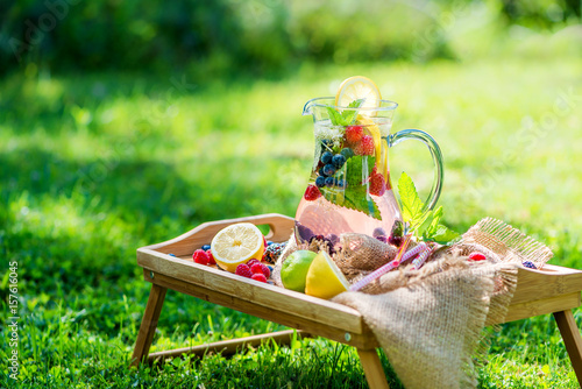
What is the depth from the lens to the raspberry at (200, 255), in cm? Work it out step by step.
Edges: (192, 257), (209, 257)
True span across the view ~ 6.1 cm
Span in the image = 209 - 192 = 17 px
Focal length ~ 670 px
Distance from the camera = focal length * true span / span in the image = 670 * 6.1 / 17 = 240.4 cm
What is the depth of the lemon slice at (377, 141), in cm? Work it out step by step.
Edges: (361, 113), (387, 179)
True span across the view ~ 22.9 cm
Span in the image = sqrt((387 - 361)**2 + (179 - 113)**2) = 71 px
Distance from the camera = focal length * true span / span in the image = 670 * 22.9 / 71 = 216.1 cm
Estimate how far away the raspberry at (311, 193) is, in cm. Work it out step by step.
Edges: (303, 194), (321, 194)
True span across the view ~ 6.0 cm
Span in the image = 321 - 303 = 18 px
Distance from the camera = focal length * true span / span in the image = 670 * 6.0 / 18 = 223.3 cm
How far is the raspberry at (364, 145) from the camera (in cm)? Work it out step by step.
Edges: (353, 149), (374, 149)
True span across the view ~ 6.7 cm
Span in the image = 374 - 353 = 21 px
Distance from the camera = focal length * true span / span in the image = 670 * 6.7 / 21 = 213.8 cm
